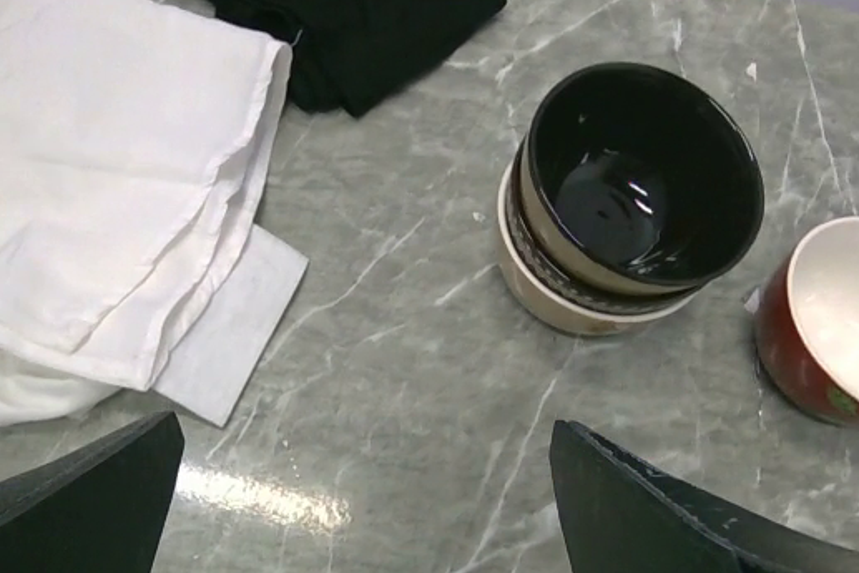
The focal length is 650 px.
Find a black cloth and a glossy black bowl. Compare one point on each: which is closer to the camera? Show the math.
Black cloth: pixel (371, 19), depth ≈ 41.6 cm
Glossy black bowl: pixel (642, 176), depth ≈ 32.9 cm
Comparison: 32.9 < 41.6
Closer to the camera: glossy black bowl
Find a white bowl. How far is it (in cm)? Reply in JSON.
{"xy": [549, 308], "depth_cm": 32.7}
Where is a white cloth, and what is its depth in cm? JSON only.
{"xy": [65, 150], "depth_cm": 34.4}
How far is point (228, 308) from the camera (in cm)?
34.1
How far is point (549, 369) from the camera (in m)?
0.364
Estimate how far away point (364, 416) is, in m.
0.343
